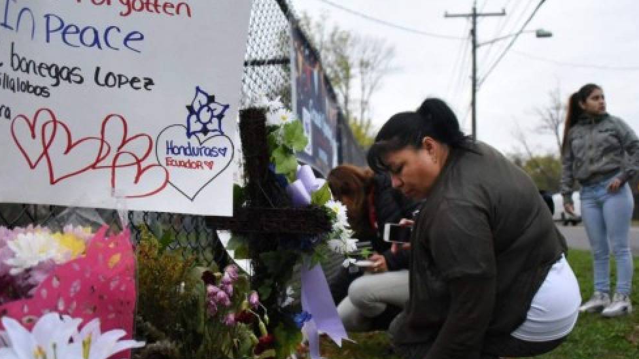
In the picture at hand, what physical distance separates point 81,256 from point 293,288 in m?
1.15

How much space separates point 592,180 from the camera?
5.09 m

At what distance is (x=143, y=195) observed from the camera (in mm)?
1775

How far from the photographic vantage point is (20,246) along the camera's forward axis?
139cm

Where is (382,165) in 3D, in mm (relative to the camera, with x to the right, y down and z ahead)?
(245, -54, 2666)

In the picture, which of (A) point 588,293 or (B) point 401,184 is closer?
(B) point 401,184

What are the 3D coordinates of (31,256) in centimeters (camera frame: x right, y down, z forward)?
(-57, 15, 138)

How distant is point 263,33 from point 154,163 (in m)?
2.32

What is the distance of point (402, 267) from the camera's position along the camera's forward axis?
4189 millimetres

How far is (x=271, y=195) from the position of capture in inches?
92.5

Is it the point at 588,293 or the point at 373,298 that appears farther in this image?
the point at 588,293

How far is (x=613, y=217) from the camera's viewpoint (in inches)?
195

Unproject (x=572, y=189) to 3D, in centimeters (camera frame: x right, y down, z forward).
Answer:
(206, 8, 552)

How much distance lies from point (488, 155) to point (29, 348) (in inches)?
73.8

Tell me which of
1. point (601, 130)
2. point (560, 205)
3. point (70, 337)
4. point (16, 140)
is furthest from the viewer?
point (560, 205)

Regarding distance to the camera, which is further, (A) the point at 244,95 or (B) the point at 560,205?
(B) the point at 560,205

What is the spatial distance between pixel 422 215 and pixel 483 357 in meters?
0.62

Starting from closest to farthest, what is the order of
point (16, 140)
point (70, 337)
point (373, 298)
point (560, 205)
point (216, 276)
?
point (70, 337)
point (16, 140)
point (216, 276)
point (373, 298)
point (560, 205)

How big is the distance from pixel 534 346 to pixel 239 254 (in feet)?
3.92

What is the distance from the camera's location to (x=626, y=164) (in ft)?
16.3

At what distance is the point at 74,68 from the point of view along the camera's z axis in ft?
5.65

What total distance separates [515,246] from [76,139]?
5.18 feet

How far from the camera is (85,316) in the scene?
139 centimetres
